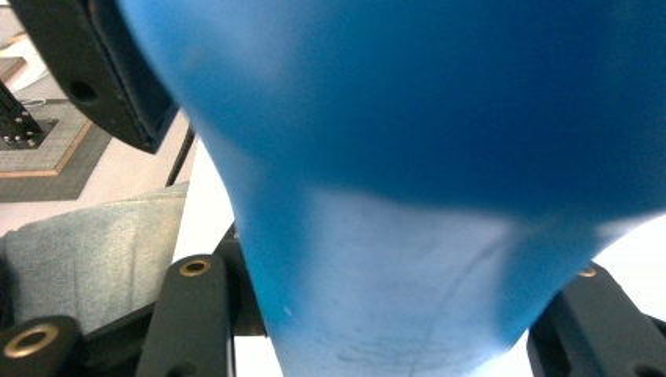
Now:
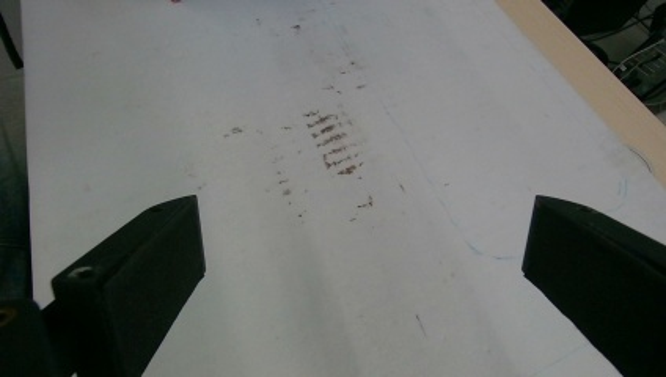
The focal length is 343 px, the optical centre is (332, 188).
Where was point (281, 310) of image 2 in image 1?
out of view
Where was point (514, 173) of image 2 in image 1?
out of view
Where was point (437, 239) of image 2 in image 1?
out of view
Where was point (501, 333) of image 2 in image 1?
out of view
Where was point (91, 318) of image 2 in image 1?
on the gripper
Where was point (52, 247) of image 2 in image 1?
out of view
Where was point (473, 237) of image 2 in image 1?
out of view
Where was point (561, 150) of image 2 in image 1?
out of view
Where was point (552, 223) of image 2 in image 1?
on the gripper
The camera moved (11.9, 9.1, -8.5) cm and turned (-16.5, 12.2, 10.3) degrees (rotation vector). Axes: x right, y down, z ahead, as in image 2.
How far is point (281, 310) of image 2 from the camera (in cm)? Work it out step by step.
Same point in image 1: out of view, so can't triangulate
Estimated depth ≈ 23.7 cm
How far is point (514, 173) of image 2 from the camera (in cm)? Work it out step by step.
Same point in image 1: out of view, so can't triangulate
Estimated depth ≈ 30.4 cm
